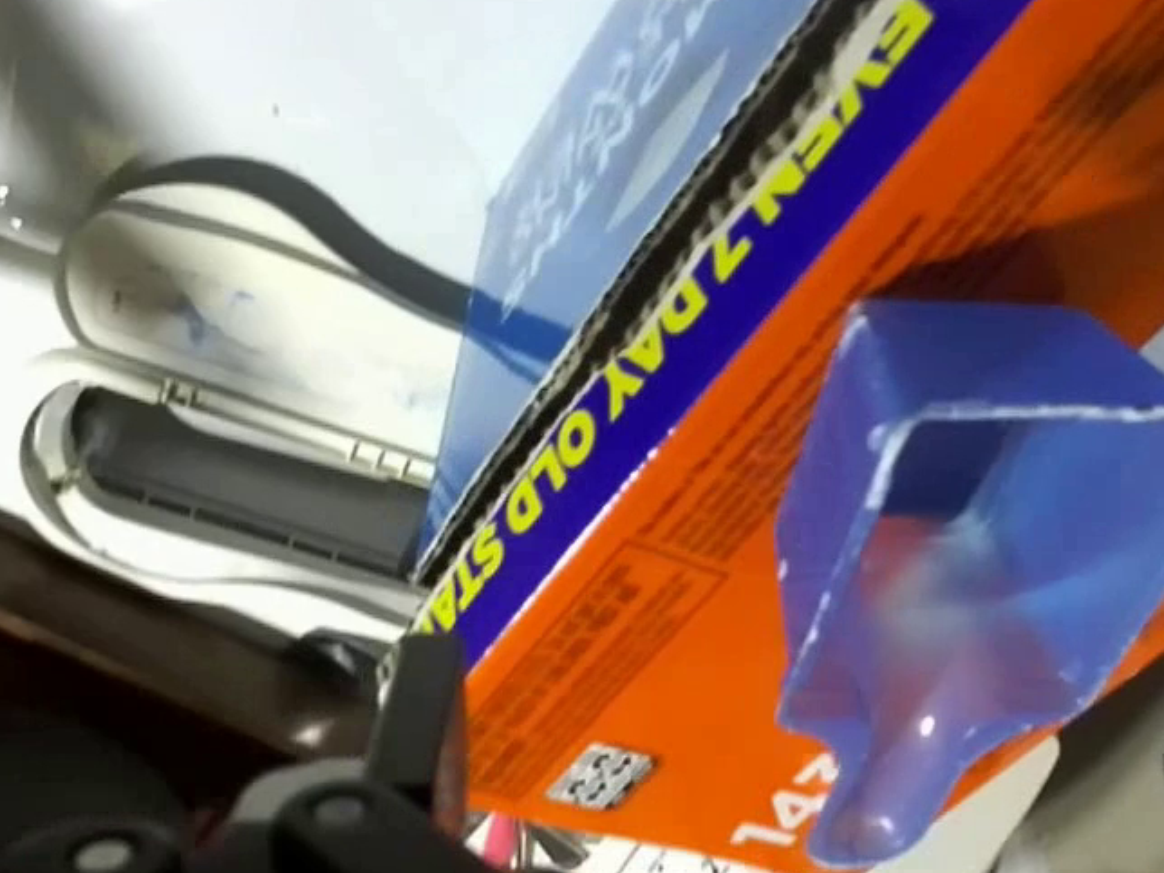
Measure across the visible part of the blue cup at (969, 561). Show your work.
True size ≈ 11.8 cm
Edges: (812, 859), (1097, 322)
Size in pixels = √((1097 - 812)² + (859 - 322)²) = 608 px
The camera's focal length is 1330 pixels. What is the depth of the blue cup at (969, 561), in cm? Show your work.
Distance from the camera = focal length · true size / size in pixels = 1330 · 11.8 / 608 = 25.8 cm
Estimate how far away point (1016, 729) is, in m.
0.244
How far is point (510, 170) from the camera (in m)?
0.516
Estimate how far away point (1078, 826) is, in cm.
92.9
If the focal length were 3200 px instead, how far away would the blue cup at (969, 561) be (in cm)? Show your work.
Distance from the camera = focal length · true size / size in pixels = 3200 · 11.8 / 608 = 62.1 cm
